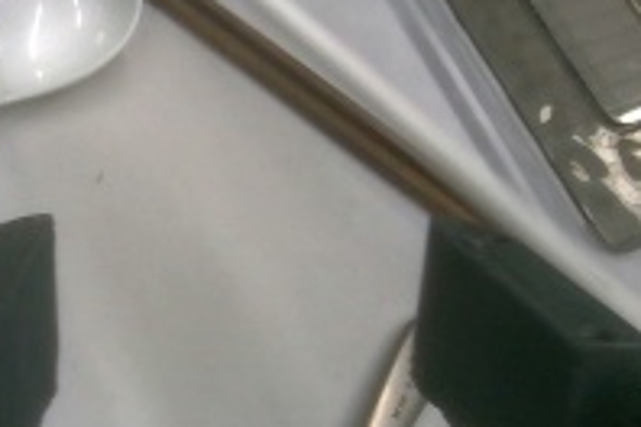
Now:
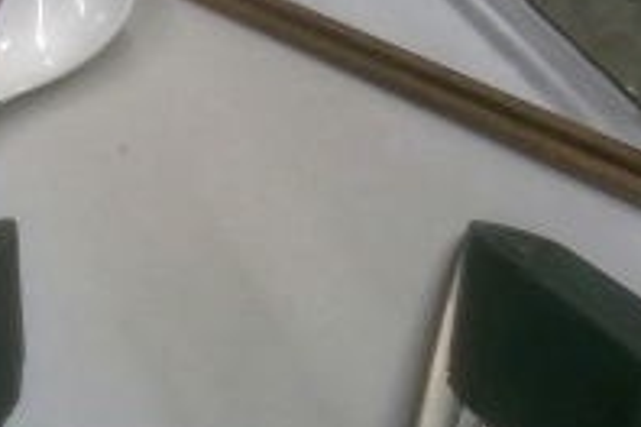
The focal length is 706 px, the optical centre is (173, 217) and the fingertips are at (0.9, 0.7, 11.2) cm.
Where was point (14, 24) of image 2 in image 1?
[9, 28]
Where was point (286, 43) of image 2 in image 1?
[275, 95]
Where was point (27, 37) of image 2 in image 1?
[20, 44]
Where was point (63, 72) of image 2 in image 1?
[52, 88]
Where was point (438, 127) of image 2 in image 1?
[404, 208]
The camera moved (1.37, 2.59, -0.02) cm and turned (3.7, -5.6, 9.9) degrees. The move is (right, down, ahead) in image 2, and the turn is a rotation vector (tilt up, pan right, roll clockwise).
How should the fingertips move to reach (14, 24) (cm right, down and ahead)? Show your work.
Same point in image 1: (9, 28)
Lens distortion: small
Without the rotation = (9, 28) rotated by (-3.7, 5.6, -9.9) degrees = (57, 103)
Shift in y = 103 − 24 = 79 px
Pixels from centre = 103 − 217 = -114 px
Depth = (focal length × move down − pixels from centre × move ahead) ÷ shift = (706 × 2.59 − (-114) × (-0.02)) ÷ 79 = (1828.54 − 2.28) ÷ 79 = 1826.26 ÷ 79 = 23.1 cm
Right of the camera = (x − centre x) × depth ÷ focal length = (14 − 173) × 23.1 ÷ 706 = -5.2 cm
Down from the camera = (y − centre y) × depth ÷ focal length = (24 − 217) × 23.1 ÷ 706 = -6.3 cm
From the fingertips = (right, down, depth) − fingertips = (-5.2, -6.3, 23.1) − (0.9, 0.7, 11.2) = (-6.1, -7.0, 11.9) cm
Between the fingers? no
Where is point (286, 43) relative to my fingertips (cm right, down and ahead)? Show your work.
Same point in image 1: (275, 95)
Lens distortion: small
Without the rotation = (275, 95) rotated by (-3.7, 5.6, -9.9) degrees = (326, 118)
Shift in y = 118 − 43 = 75 px
Pixels from centre = 118 − 217 = -99 px
Depth = (focal length × move down − pixels from centre × move ahead) ÷ shift = (706 × 2.59 − (-99) × (-0.02)) ÷ 75 = (1828.54 − 1.98) ÷ 75 = 1826.56 ÷ 75 = 24.4 cm
Right of the camera = (x − centre x) × depth ÷ focal length = (286 − 173) × 24.4 ÷ 706 = 3.9 cm
Down from the camera = (y − centre y) × depth ÷ focal length = (43 − 217) × 24.4 ÷ 706 = -6.0 cm
From the fingertips = (right, down, depth) − fingertips = (3.9, -6.0, 24.4) − (0.9, 0.7, 11.2) = (3.0, -6.7, 13.2) cm
Between the fingers? no
